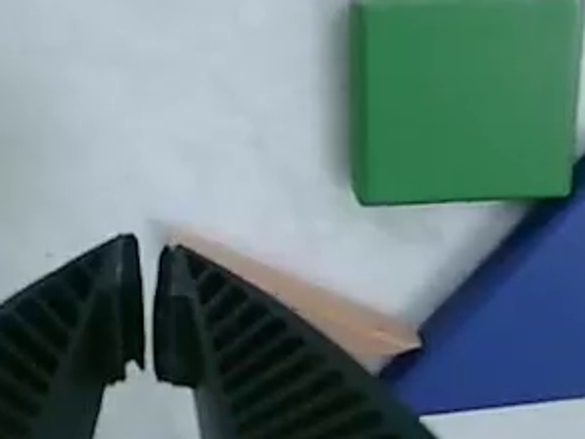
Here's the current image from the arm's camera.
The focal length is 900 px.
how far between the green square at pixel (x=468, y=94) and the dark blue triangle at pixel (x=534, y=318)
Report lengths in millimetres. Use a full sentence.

In the real scene, the green square at pixel (x=468, y=94) and the dark blue triangle at pixel (x=534, y=318) are separated by 43 mm, point to point.

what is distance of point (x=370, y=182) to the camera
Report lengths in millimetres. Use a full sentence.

The picture puts point (x=370, y=182) at a depth of 154 mm.

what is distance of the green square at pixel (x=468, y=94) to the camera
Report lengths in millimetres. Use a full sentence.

From the lens, the green square at pixel (x=468, y=94) is about 148 mm away.

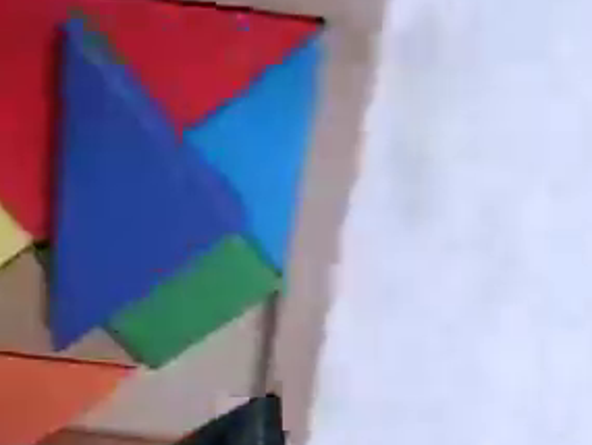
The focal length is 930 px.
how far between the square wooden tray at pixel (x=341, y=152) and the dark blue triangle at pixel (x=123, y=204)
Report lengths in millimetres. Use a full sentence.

In the real scene, the square wooden tray at pixel (x=341, y=152) and the dark blue triangle at pixel (x=123, y=204) are separated by 40 mm, point to point.

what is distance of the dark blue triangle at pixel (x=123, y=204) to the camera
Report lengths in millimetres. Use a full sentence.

The picture puts the dark blue triangle at pixel (x=123, y=204) at a depth of 170 mm.

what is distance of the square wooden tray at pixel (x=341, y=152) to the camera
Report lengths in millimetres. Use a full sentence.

From the lens, the square wooden tray at pixel (x=341, y=152) is about 172 mm away.

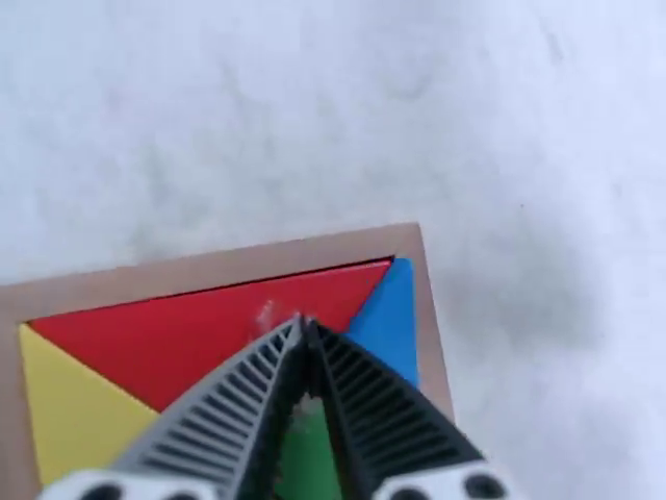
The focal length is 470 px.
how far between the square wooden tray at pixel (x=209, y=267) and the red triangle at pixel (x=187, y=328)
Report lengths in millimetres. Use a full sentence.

In the real scene, the square wooden tray at pixel (x=209, y=267) and the red triangle at pixel (x=187, y=328) are separated by 16 mm, point to point.

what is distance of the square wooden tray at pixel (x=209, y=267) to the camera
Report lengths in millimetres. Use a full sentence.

The picture puts the square wooden tray at pixel (x=209, y=267) at a depth of 122 mm.

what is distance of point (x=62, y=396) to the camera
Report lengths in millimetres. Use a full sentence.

From the lens, point (x=62, y=396) is about 111 mm away.

